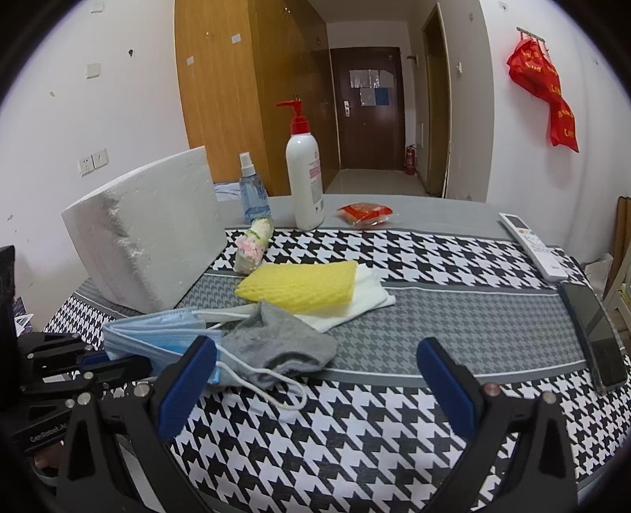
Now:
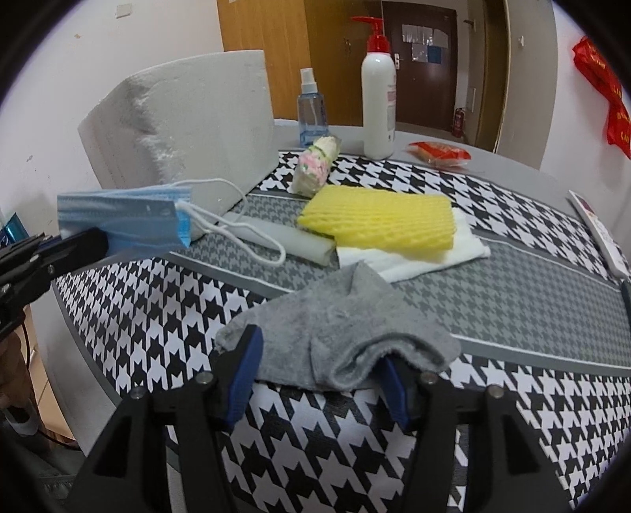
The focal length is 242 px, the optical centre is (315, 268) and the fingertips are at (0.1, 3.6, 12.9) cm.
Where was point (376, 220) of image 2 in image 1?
[291, 287]
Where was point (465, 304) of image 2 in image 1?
[367, 347]
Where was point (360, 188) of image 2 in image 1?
[284, 264]
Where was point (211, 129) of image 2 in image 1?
[167, 227]
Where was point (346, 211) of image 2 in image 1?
[270, 282]
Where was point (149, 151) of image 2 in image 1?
[124, 250]
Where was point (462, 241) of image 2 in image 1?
[366, 294]
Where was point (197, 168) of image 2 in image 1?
[160, 261]
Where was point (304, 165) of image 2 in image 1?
[241, 249]
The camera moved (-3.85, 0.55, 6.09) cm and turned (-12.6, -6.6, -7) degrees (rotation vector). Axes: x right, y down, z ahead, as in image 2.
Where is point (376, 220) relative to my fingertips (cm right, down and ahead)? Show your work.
Match in image 1: (291, 287)
Lens distortion: small
Without the rotation = (291, 287) rotated by (12.6, 6.6, 7) degrees = (320, 232)
Disparity in x = 320 − 376 = -56 px
Pixels from centre = 320 − 315 = 5 px
Depth = (focal length × move right − pixels from centre × move ahead) ÷ disparity = (242 × (-3.85) − 5 × 6.09) ÷ (-56) = (-931.7 − 30.45) ÷ (-56) = -962.15 ÷ (-56) = 17.2 cm
Right of the camera ≈ 4.5 cm
Down from the camera ≈ -3.5 cm
From the fingertips = (right, down, depth) − fingertips = (4.5, -3.5, 17.2) − (0.1, 3.6, 12.9) = (4.4, -7.1, 4.3) cm
Between the fingers? no
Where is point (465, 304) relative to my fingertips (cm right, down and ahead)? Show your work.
Match in image 1: (367, 347)
Lens distortion: too large to triangulate
Depth ≈ 13.5 cm
Right of the camera ≈ 9.8 cm
Down from the camera ≈ 2.4 cm
From the fingertips = (right, down, depth) − fingertips = (9.8, 2.4, 13.5) − (0.1, 3.6, 12.9) = (9.7, -1.2, 0.6) cm
Between the fingers? no
